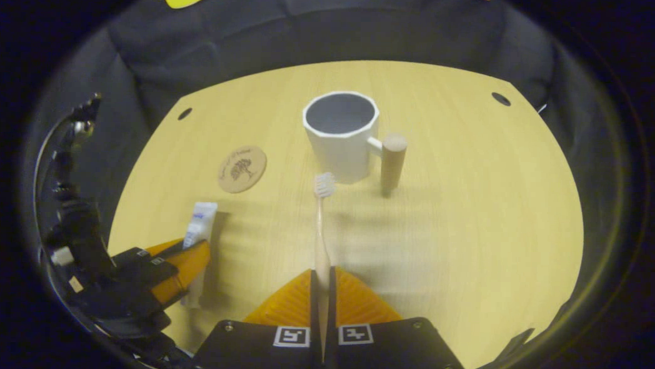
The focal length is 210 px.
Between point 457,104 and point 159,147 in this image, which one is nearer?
point 457,104

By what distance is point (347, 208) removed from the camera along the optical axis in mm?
261

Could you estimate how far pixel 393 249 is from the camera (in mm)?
226

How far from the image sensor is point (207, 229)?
0.768ft

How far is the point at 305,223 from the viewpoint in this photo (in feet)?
0.854

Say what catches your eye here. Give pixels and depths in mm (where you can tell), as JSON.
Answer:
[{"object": "coaster", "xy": [242, 169], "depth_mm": 321}, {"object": "toothbrush", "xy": [321, 231]}]

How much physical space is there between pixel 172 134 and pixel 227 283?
49.5 centimetres

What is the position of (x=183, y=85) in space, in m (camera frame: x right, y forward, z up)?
(-0.580, 0.563, 0.469)

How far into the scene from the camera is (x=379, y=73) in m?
0.412

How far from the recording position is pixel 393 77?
0.396m

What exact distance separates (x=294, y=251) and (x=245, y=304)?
117 millimetres

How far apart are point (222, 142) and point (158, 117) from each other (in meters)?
0.763

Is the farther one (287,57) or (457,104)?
(287,57)

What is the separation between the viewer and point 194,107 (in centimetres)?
47.9

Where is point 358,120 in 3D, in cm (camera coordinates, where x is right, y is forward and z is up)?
(3.9, 24.1, 9.2)

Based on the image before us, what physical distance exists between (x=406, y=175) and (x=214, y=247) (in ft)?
1.029

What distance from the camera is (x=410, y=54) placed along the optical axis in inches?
16.81

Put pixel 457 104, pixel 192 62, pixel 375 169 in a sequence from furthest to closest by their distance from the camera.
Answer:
1. pixel 192 62
2. pixel 457 104
3. pixel 375 169
